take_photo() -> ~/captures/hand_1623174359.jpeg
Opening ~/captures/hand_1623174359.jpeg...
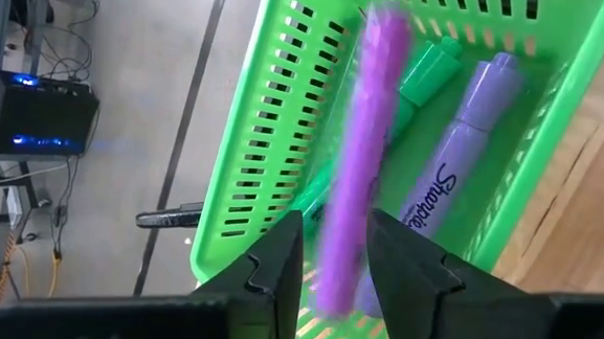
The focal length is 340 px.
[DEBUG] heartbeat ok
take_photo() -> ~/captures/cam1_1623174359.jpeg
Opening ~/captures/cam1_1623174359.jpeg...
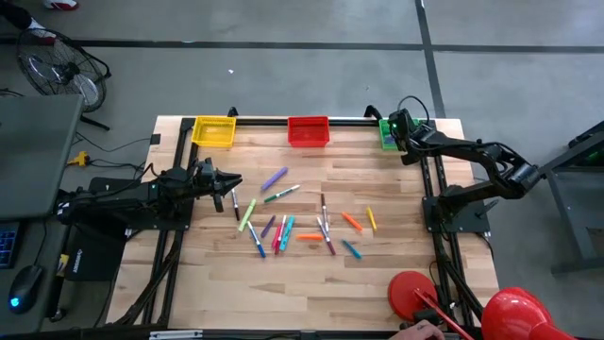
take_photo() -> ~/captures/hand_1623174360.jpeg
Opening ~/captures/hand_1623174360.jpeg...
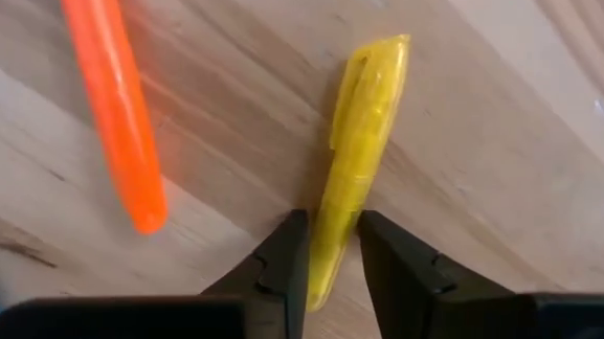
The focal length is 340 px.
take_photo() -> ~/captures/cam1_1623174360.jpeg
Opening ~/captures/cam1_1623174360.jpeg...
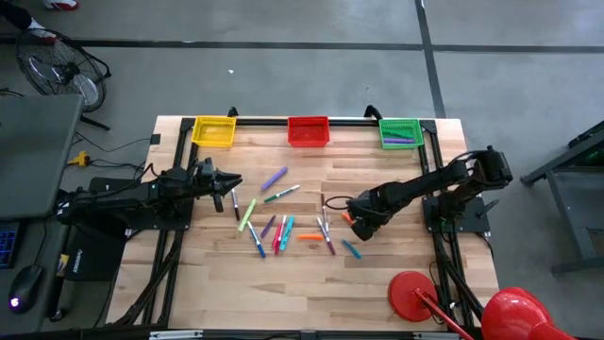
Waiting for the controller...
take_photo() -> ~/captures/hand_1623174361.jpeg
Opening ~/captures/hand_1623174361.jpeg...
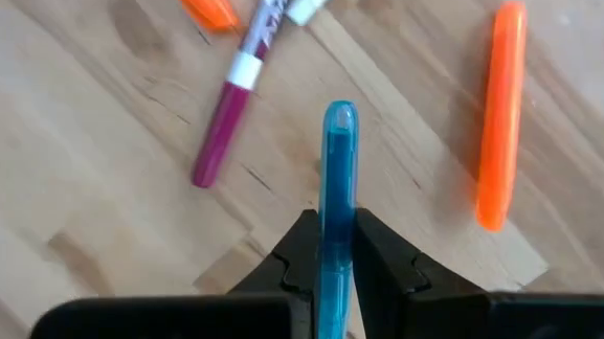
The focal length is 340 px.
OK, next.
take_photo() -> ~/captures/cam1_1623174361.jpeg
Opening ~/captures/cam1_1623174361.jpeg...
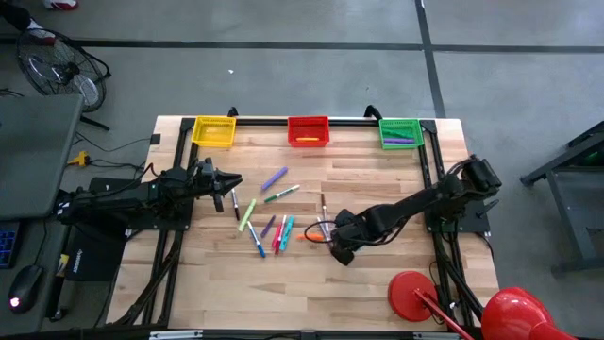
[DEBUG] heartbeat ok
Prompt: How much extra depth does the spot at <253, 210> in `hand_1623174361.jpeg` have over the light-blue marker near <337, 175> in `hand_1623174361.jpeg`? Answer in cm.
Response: 7.1 cm

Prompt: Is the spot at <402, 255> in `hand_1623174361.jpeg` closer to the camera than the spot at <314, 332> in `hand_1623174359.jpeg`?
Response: yes

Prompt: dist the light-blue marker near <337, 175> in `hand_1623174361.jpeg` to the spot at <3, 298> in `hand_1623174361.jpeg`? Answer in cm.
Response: 20.9 cm

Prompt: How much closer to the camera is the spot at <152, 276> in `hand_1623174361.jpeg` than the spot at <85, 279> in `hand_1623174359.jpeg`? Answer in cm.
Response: 226.0 cm

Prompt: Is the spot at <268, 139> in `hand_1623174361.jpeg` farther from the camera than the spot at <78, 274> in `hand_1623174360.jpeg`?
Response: yes

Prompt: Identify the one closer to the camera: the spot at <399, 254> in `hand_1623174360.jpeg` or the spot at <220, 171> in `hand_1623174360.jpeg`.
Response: the spot at <399, 254> in `hand_1623174360.jpeg`

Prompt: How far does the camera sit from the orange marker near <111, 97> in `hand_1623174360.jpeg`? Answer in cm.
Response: 7.3 cm

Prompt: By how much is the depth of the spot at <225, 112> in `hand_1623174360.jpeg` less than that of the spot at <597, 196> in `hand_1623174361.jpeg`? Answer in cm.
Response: 6.2 cm

